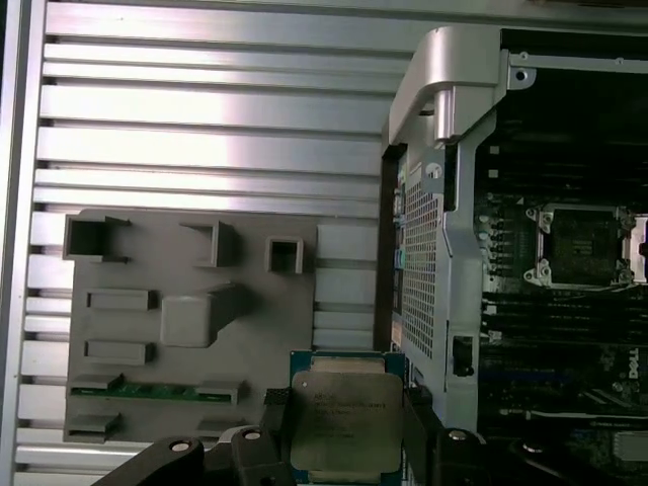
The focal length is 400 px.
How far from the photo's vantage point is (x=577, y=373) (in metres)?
0.349

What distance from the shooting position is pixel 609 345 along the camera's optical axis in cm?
34.8

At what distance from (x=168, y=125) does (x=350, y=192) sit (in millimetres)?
182

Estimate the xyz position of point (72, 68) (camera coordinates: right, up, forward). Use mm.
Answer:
(-236, 169, 376)

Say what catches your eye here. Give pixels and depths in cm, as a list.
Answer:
- cpu (346, 420): 15.1 cm
- thin green strip (152, 387): 35.2 cm

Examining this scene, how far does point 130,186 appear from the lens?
372 mm

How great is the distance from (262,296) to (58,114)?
0.258 metres

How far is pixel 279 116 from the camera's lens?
375 mm

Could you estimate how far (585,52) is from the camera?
0.670ft

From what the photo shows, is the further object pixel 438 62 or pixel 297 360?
pixel 438 62

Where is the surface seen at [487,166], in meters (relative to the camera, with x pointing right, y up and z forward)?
(0.141, 0.069, 0.341)

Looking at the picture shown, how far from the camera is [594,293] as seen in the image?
349mm

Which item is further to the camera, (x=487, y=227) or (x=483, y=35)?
(x=487, y=227)

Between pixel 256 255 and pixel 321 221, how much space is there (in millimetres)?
67

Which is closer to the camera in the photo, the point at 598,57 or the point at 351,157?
the point at 598,57

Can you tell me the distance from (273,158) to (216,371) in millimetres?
201

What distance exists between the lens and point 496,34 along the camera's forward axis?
0.667ft

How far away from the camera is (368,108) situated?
0.375m
